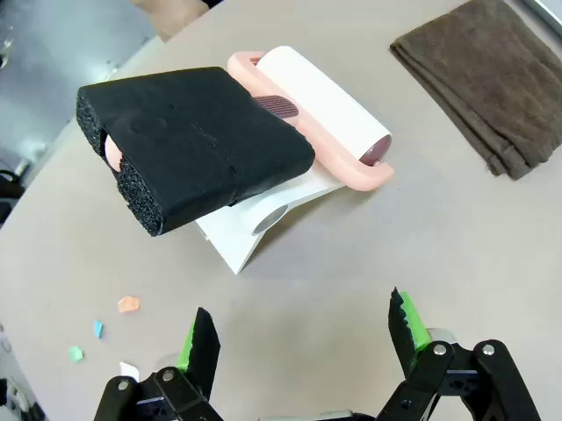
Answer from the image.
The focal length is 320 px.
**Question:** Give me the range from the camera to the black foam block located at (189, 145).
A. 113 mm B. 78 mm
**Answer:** A. 113 mm

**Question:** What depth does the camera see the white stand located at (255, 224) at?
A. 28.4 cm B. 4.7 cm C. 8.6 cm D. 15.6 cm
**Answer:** D. 15.6 cm

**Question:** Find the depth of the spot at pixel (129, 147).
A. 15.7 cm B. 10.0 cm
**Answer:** B. 10.0 cm

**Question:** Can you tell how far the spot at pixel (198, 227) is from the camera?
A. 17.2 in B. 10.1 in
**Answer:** B. 10.1 in

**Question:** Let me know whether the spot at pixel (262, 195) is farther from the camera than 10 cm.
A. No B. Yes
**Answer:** B. Yes

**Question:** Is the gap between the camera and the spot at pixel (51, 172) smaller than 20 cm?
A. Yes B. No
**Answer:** B. No

